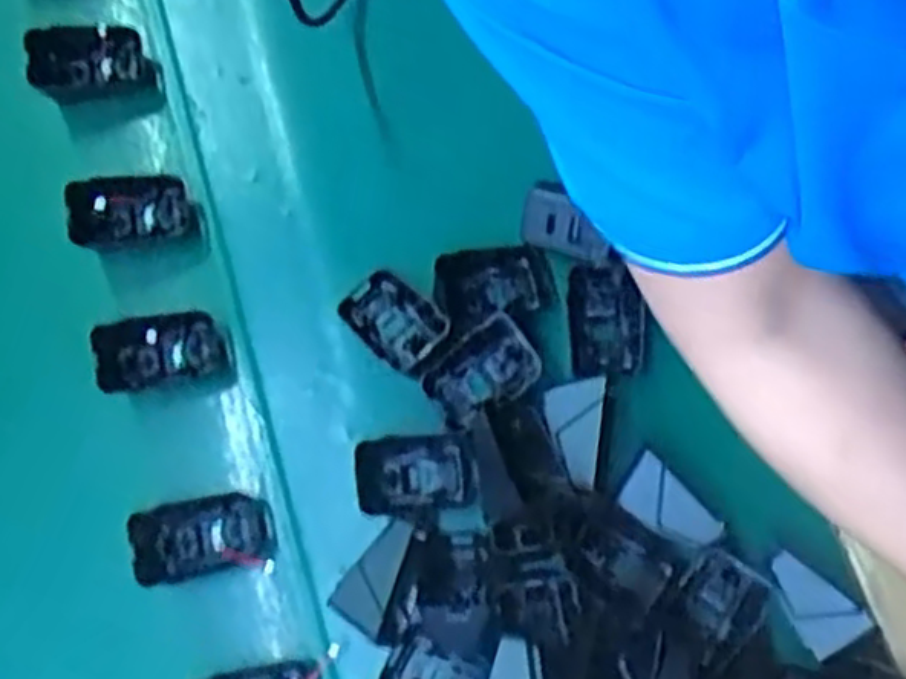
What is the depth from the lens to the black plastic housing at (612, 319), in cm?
61.5
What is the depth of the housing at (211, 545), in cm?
58.1
